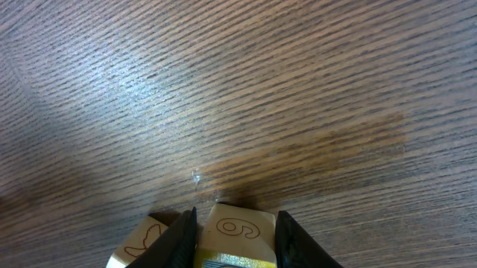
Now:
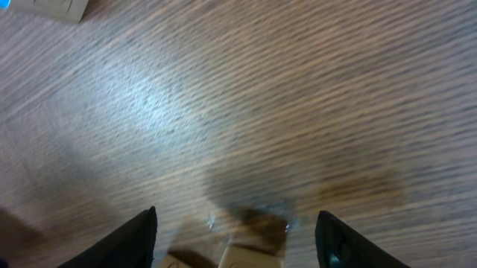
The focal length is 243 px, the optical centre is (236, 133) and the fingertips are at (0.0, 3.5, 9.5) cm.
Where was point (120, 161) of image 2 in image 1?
[94, 112]
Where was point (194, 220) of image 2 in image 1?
[178, 177]
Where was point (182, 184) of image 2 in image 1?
[165, 137]
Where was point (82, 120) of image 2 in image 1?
[49, 63]
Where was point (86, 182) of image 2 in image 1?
[56, 137]
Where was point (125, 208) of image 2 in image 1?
[101, 165]
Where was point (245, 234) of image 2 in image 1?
[234, 190]
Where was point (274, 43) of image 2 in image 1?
out of view
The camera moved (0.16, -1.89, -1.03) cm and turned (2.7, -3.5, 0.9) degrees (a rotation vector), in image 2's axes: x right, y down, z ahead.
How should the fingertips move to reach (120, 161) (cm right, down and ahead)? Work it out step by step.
Match in image 1: (94, 112)
Lens distortion: small
With the camera's turn undone = (94, 112) rotated by (-2.7, 3.5, -0.9) degrees = (113, 126)
Shift in y = 126 - 161 = -35 px
Pixels from centre = 126 - 133 = -7 px
Depth = (focal length × move down - pixels from centre × move ahead) / shift = (243 × (-1.89) - (-7) × (-1.03)) / (-35) = (-459.27 - 7.21) / (-35) = -466.48 / (-35) = 13.3 cm
Right of the camera = (x - centre x) × depth / focal length = (120 - 236) × 13.3 / 243 = -6.3 cm
Down from the camera = (y - centre y) × depth / focal length = (161 - 133) × 13.3 / 243 = 1.5 cm
From the fingertips = (right, down, depth) - fingertips = (-6.3, 1.5, 13.3) - (0.0, 3.5, 9.5) = (-6.3, -2.0, 3.8) cm
Between the fingers? no
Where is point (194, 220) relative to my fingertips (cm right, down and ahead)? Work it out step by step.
Match in image 1: (178, 177)
Lens distortion: small
With the camera's turn undone = (178, 177) rotated by (-2.7, 3.5, -0.9) degrees = (194, 189)
Shift in y = 189 - 220 = -31 px
Pixels from centre = 189 - 133 = 56 px
Depth = (focal length × move down - pixels from centre × move ahead) / shift = (243 × (-1.89) - 56 × (-1.03)) / (-31) = (-459.27 - (-57.68)) / (-31) = -401.59 / (-31) = 13.0 cm
Right of the camera = (x - centre x) × depth / focal length = (194 - 236) × 13.0 / 243 = -2.2 cm
Down from the camera = (y - centre y) × depth / focal length = (220 - 133) × 13.0 / 243 = 4.7 cm
From the fingertips = (right, down, depth) - fingertips = (-2.2, 4.7, 13.0) - (0.0, 3.5, 9.5) = (-2.2, 1.2, 3.5) cm
Between the fingers? no
